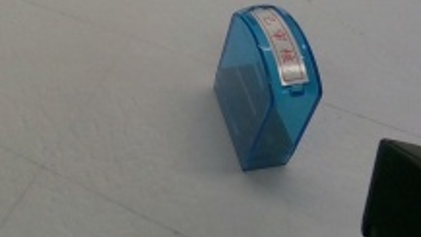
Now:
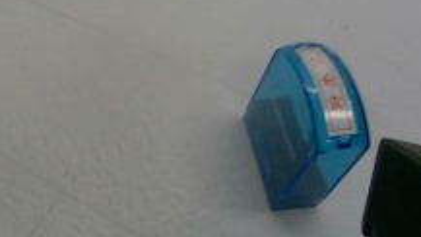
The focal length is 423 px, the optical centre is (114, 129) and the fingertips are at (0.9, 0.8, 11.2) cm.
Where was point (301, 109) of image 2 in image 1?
[259, 69]
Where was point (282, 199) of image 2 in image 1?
[250, 157]
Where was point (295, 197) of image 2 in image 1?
[264, 155]
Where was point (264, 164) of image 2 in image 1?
[233, 127]
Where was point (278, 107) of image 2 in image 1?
[241, 73]
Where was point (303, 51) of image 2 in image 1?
[258, 12]
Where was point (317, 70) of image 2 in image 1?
[269, 28]
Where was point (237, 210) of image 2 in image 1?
[210, 173]
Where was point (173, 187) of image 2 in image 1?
[148, 156]
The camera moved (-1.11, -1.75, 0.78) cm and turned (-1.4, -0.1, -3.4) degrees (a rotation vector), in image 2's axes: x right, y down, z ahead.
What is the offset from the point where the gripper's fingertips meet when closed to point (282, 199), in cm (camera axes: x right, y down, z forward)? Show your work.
In image 1: (250, 157)
Lens distortion: small
Without the rotation = (250, 157) rotated by (1.4, 0.1, 3.4) degrees = (249, 155)
Disparity in y = 155 - 199 = -44 px
Pixels from centre = 155 - 129 = 26 px
Depth = (focal length * move down - pixels from centre * move ahead) / disparity = (423 * (-1.75) - 26 * 0.78) / (-44) = (-740.25 - 20.28) / (-44) = -760.53 / (-44) = 17.3 cm
Right of the camera = (x - centre x) * depth / focal length = (282 - 114) * 17.3 / 423 = 6.9 cm
Down from the camera = (y - centre y) * depth / focal length = (199 - 129) * 17.3 / 423 = 2.9 cm
From the fingertips = (right, down, depth) - fingertips = (6.9, 2.9, 17.3) - (0.9, 0.8, 11.2) = (6.0, 2.1, 6.1) cm
Between the fingers? no
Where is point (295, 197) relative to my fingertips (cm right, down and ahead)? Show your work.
In image 1: (264, 155)
Lens distortion: small
Without the rotation = (264, 155) rotated by (1.4, 0.1, 3.4) degrees = (263, 154)
Disparity in y = 154 - 197 = -43 px
Pixels from centre = 154 - 129 = 25 px
Depth = (focal length * move down - pixels from centre * move ahead) / disparity = (423 * (-1.75) - 25 * 0.78) / (-43) = (-740.25 - 19.5) / (-43) = -759.75 / (-43) = 17.7 cm
Right of the camera = (x - centre x) * depth / focal length = (295 - 114) * 17.7 / 423 = 7.6 cm
Down from the camera = (y - centre y) * depth / focal length = (197 - 129) * 17.7 / 423 = 2.8 cm
From the fingertips = (right, down, depth) - fingertips = (7.6, 2.8, 17.7) - (0.9, 0.8, 11.2) = (6.7, 2.0, 6.5) cm
Between the fingers? no
